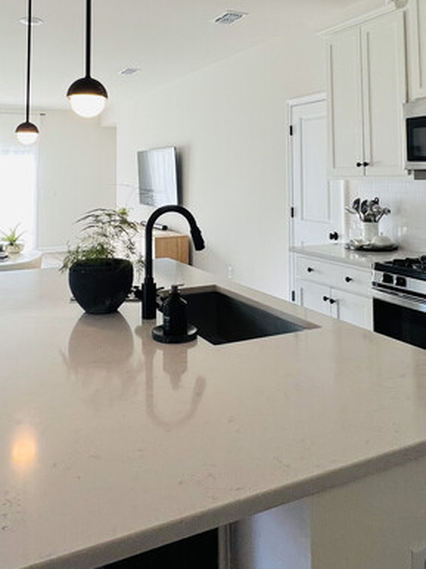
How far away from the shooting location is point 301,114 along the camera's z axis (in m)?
4.33

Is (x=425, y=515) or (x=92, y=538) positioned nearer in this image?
(x=92, y=538)

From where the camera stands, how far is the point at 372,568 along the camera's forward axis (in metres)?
1.13

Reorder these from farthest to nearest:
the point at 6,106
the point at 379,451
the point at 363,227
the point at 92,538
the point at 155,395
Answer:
the point at 6,106, the point at 363,227, the point at 155,395, the point at 379,451, the point at 92,538

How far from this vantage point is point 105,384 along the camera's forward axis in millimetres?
1289

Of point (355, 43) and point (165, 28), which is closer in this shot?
point (355, 43)

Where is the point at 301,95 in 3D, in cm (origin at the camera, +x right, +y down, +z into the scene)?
(73, -156, 428)

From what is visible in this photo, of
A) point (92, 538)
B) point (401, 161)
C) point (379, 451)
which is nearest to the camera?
point (92, 538)

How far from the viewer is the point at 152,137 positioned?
7278mm

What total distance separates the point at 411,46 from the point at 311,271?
5.07 feet

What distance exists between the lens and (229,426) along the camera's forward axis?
42.7 inches

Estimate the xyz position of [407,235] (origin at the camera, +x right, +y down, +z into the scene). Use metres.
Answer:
(1.24, -0.35, 3.58)

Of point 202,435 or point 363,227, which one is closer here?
point 202,435

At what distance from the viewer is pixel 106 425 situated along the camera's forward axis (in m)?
1.09

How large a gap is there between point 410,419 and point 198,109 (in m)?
5.35

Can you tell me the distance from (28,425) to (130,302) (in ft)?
3.28

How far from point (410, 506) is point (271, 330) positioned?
86 cm

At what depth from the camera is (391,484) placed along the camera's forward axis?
1.12 meters

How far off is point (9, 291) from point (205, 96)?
4.22 m

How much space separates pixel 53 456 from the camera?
977 mm

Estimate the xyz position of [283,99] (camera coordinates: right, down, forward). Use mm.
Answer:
(615, -1607, 4505)

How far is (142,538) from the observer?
0.80 m

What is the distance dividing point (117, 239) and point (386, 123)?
6.66 feet
